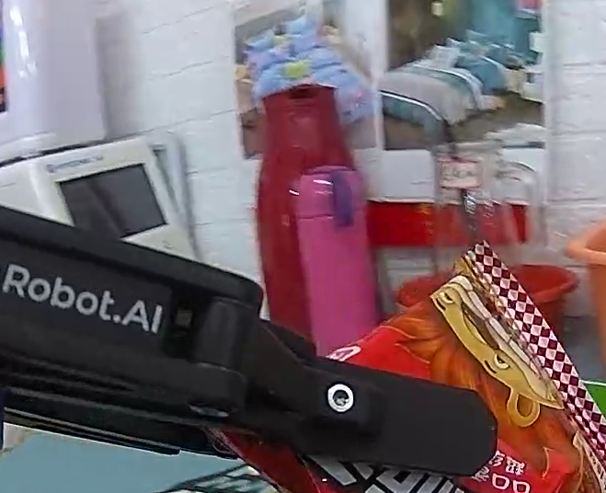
Q: Looking at this photo, is point <490, 43> farther from the camera than point <58, 480>?
A: yes
Q: Report the depth value at point <260, 208>.
A: 29.5 inches
Q: Length of the straight line joining point <490, 43> and point <58, 480>?
A: 22.9 inches
Q: Which object has the greater depth, point <547, 215> or point <423, 344>?
A: point <547, 215>
Q: depth of point <543, 96>
A: 26.0 inches
Q: I'd like the distance from the camera to point <451, 102>.
A: 28.1 inches
